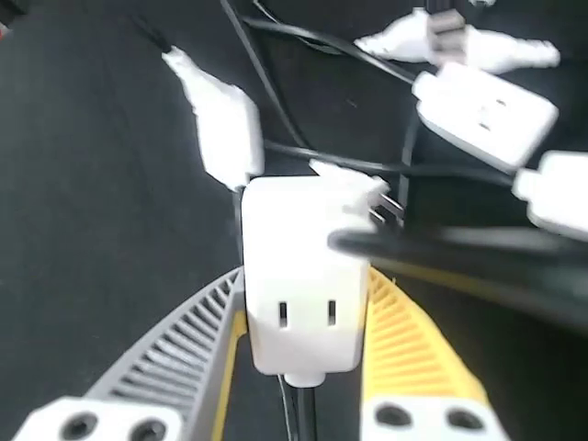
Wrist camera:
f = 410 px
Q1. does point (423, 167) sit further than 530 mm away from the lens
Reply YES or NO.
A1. NO

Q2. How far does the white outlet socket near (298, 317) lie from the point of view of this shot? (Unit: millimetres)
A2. Estimated at 118 mm.

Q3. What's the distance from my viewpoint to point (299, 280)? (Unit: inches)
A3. Depth: 4.6 in.

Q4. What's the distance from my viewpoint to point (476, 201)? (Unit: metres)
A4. 0.217 m, roughly.

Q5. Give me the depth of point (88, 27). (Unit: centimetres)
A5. Approximately 36.7 cm.

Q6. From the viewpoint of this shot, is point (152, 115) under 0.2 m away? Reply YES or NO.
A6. NO

